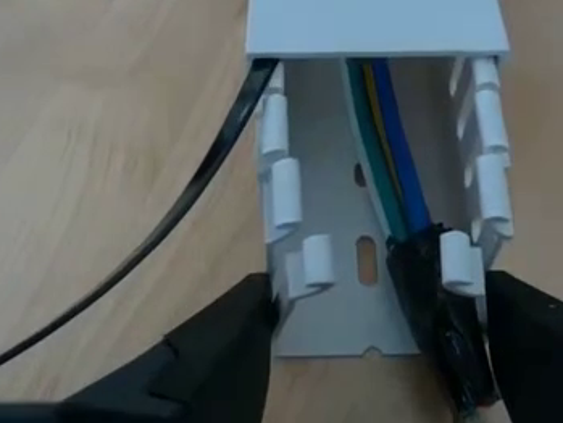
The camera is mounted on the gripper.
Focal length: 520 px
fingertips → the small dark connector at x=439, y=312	0.012 metres
